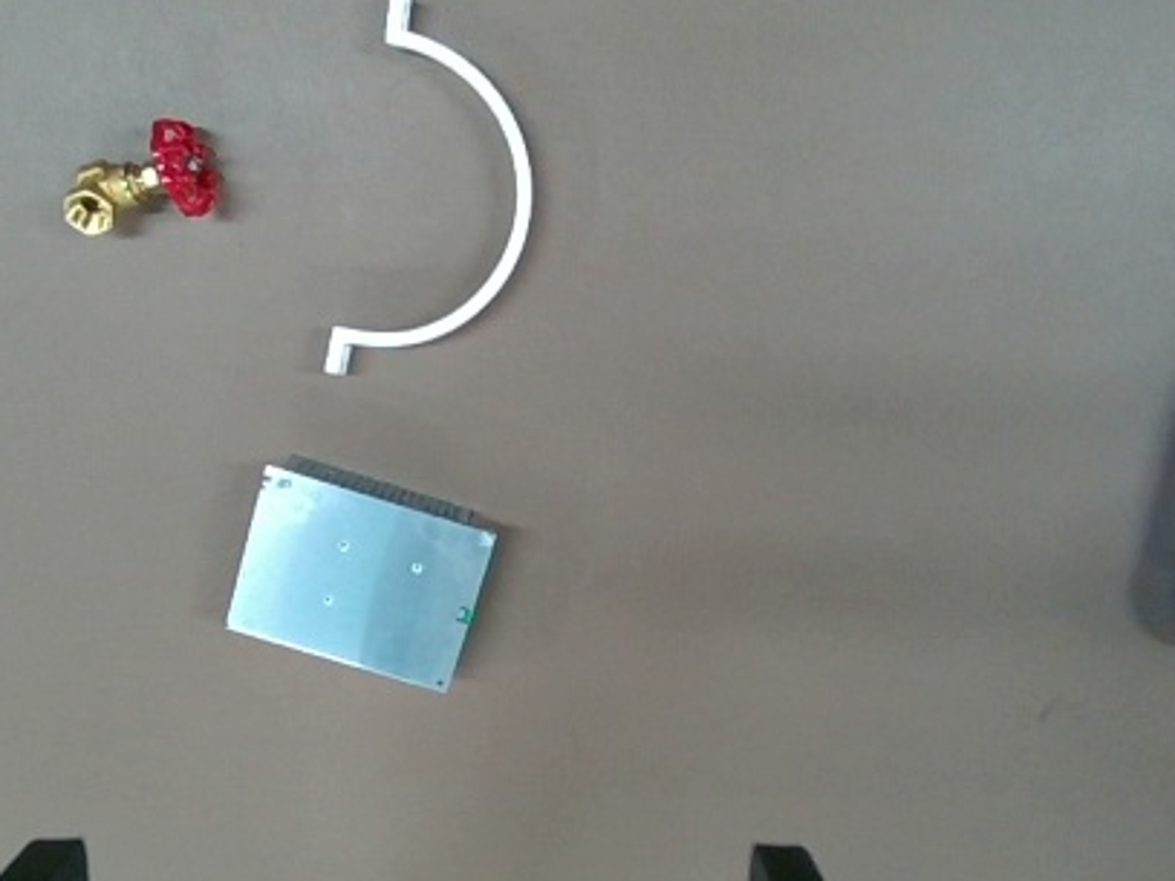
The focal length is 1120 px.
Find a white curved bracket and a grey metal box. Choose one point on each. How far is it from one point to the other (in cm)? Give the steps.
White curved bracket: pixel (347, 339), depth: about 60.0 cm
Grey metal box: pixel (359, 573), depth: about 61.4 cm
Difference across the image: about 12.6 cm
Depth difference = 61.4 - 60.0 = 1.4 cm
Total distance = sqrt(difference across the image^2 + depth difference^2) = sqrt(12.6^2 + 1.4^2) = 12.7 cm
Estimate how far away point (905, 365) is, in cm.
61.4
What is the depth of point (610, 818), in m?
0.686
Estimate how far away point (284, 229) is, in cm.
60.9
